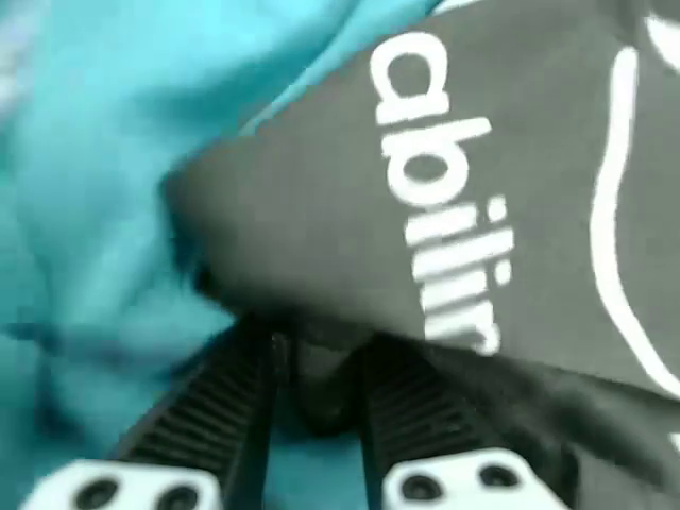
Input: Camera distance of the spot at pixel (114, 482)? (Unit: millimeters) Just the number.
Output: 71
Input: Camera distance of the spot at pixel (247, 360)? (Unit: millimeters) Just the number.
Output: 105
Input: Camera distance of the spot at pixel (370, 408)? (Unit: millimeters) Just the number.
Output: 92
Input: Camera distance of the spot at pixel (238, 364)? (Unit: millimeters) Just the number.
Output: 103
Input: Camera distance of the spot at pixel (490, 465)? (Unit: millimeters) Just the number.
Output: 76
